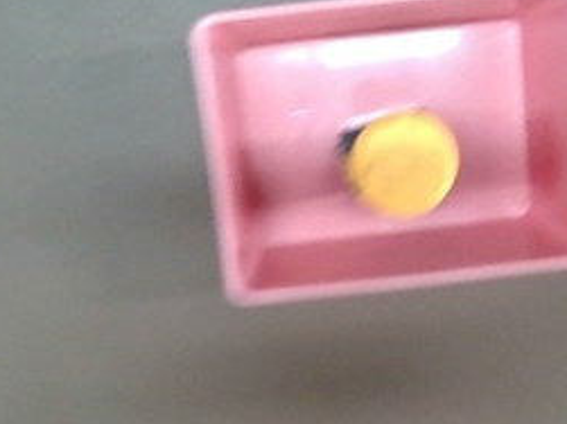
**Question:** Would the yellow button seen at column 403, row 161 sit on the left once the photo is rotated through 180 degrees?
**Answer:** yes

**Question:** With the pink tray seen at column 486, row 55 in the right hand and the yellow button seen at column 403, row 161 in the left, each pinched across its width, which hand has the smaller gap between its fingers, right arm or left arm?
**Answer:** left arm

